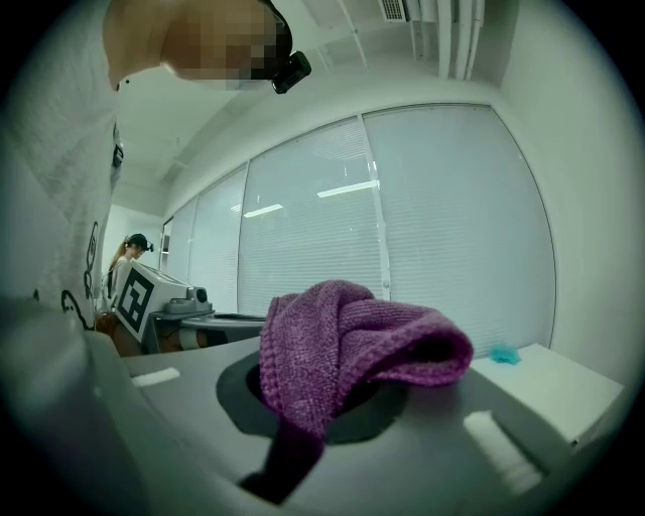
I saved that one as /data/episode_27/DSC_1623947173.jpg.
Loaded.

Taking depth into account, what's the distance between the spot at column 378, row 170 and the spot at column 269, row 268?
approx. 95.5 centimeters
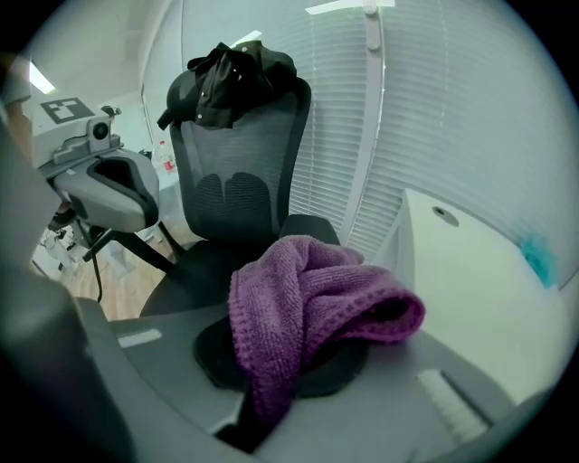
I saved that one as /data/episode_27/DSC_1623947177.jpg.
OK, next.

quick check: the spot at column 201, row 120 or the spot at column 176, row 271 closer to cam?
the spot at column 201, row 120
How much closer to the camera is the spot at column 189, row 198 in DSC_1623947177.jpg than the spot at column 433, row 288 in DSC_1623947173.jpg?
18.1 centimeters
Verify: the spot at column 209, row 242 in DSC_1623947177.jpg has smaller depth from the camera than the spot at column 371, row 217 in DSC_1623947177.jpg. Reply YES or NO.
NO
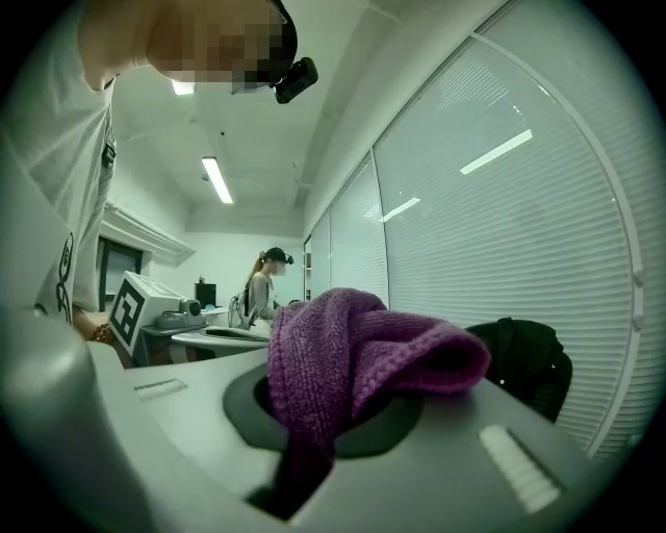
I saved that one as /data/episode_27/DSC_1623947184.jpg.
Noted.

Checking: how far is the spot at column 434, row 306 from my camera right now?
approx. 65.8 centimeters
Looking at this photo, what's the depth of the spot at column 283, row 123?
approx. 167.3 centimeters
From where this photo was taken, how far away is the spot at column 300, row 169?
approx. 255.9 centimeters
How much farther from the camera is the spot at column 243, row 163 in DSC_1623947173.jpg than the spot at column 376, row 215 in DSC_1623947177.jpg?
93.6 centimeters
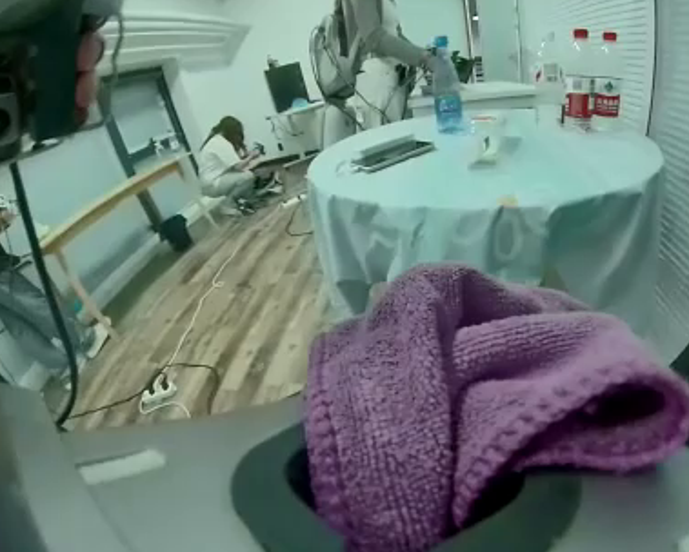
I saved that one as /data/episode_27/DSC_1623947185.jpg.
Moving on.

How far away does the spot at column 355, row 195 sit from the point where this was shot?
approx. 39.4 centimeters
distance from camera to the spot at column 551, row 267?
approx. 28.2 centimeters
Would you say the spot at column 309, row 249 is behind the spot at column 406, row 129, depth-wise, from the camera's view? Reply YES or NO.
YES
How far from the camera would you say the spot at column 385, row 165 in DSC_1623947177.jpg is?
approx. 30.3 centimeters
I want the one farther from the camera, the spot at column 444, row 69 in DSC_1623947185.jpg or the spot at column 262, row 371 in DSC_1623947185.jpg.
the spot at column 262, row 371 in DSC_1623947185.jpg
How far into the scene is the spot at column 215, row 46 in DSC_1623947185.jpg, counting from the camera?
approx. 278.2 centimeters
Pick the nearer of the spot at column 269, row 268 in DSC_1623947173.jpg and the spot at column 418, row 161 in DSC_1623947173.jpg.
the spot at column 418, row 161 in DSC_1623947173.jpg
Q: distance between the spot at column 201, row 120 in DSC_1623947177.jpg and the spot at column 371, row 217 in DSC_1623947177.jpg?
approx. 59.7 centimeters
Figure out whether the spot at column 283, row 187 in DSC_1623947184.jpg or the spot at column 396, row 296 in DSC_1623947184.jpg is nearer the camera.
the spot at column 396, row 296 in DSC_1623947184.jpg
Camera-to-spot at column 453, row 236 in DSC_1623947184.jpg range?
approx. 58.1 centimeters
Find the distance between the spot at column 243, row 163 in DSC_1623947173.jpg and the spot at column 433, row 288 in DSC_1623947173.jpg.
approx. 187.2 centimeters
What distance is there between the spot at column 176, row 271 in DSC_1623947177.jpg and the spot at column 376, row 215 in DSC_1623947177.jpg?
approx. 75.5 centimeters
